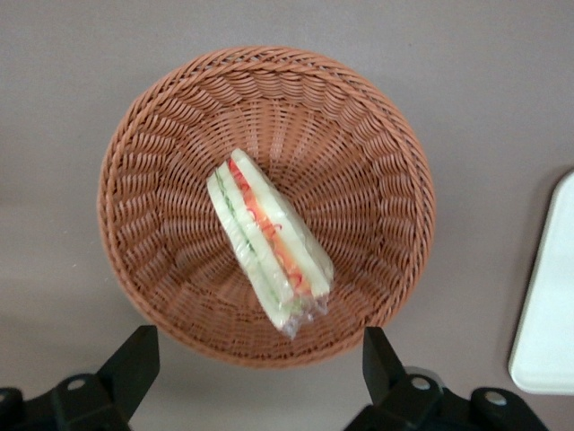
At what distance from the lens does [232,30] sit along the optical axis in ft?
1.006

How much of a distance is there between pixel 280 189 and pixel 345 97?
0.105 metres

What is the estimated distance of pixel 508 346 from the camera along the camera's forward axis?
0.398 meters

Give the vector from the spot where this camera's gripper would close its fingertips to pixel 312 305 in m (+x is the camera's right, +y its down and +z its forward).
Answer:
(0.028, 0.006, 0.076)

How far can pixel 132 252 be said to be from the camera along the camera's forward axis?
325 mm

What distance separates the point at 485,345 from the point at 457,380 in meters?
0.055

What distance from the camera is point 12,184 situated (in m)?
0.349

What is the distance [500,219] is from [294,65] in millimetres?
260

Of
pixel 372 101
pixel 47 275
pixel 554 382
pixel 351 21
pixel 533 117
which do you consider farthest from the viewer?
pixel 554 382

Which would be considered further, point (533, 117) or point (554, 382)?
point (554, 382)

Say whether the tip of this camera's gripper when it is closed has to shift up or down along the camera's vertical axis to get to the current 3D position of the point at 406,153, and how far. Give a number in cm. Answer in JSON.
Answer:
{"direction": "up", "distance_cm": 10.6}

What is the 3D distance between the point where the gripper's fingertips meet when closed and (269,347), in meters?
0.204

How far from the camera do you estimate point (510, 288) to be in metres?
0.377

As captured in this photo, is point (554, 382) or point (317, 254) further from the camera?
point (554, 382)

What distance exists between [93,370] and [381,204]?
1.266 feet

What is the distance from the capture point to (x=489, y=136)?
33.0 centimetres

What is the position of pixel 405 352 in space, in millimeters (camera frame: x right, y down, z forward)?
(135, 153, 402)

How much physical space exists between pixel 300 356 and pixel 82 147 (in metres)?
0.295

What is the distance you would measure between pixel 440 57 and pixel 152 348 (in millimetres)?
324

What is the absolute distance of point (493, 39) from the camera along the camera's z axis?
306mm

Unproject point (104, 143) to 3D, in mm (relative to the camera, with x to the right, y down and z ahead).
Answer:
(-180, -75, 336)

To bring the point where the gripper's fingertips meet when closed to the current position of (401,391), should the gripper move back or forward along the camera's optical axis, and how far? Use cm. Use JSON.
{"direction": "back", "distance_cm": 6.3}

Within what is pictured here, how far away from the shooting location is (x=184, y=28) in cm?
30.7

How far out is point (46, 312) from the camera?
1.286 feet

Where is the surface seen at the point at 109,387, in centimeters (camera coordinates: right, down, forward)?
(-5.8, 5.4, 11.1)

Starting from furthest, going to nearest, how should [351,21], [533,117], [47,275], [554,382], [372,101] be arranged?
1. [554,382]
2. [47,275]
3. [533,117]
4. [351,21]
5. [372,101]

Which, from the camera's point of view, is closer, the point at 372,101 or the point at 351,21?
the point at 372,101
